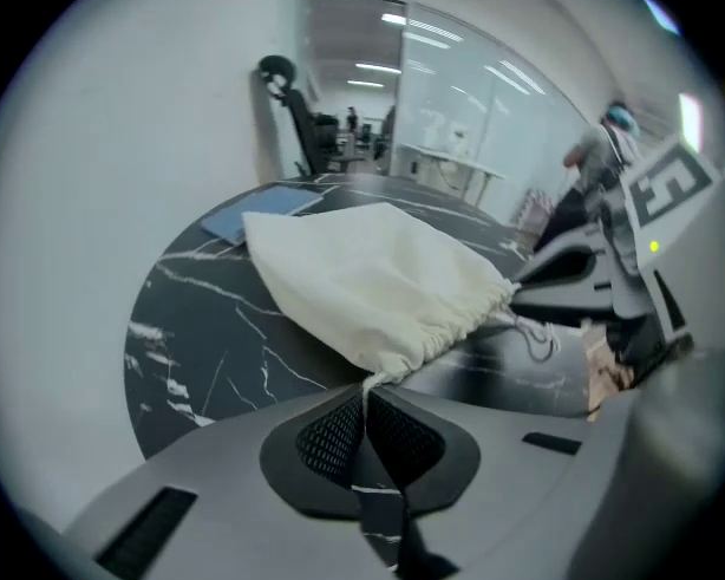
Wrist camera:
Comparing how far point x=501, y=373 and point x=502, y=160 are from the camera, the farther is point x=502, y=160.
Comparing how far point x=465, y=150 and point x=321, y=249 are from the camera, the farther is point x=465, y=150.
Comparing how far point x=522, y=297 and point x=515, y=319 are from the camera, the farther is point x=515, y=319.
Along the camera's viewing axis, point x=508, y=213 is 91 in out.
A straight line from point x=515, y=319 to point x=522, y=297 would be 4 in long.
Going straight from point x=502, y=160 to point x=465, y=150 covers 35 in.
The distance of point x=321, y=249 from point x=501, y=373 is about 9 in.
